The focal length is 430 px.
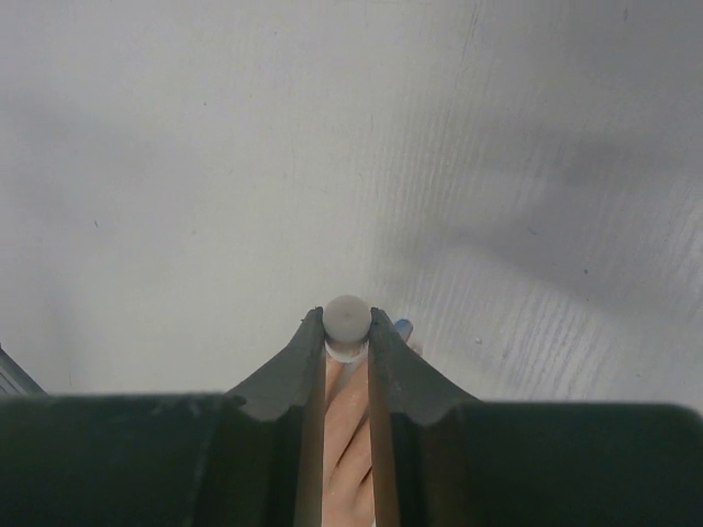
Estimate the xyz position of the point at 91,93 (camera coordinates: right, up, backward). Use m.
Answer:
(-0.197, 0.132, -0.319)

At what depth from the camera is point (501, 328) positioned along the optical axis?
0.183 m

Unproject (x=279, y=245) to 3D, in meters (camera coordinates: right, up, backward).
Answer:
(-0.042, 0.013, -0.245)

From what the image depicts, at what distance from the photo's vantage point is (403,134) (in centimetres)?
18.7

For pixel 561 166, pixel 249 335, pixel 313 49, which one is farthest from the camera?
pixel 249 335

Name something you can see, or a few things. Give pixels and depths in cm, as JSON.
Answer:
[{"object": "white brush cap", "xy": [346, 315], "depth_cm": 13.3}]

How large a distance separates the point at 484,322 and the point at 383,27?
0.133m

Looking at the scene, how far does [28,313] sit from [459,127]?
22.50 inches

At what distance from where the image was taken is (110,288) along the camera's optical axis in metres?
0.377

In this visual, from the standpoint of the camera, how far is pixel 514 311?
0.583ft

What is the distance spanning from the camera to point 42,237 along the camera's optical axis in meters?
0.437

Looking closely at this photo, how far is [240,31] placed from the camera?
8.82 inches

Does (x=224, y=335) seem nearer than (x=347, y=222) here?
No

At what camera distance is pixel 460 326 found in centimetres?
19.3

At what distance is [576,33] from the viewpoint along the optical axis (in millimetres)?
143

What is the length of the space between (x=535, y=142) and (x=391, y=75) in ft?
0.221

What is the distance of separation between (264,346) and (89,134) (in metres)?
0.226

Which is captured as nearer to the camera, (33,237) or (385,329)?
(385,329)
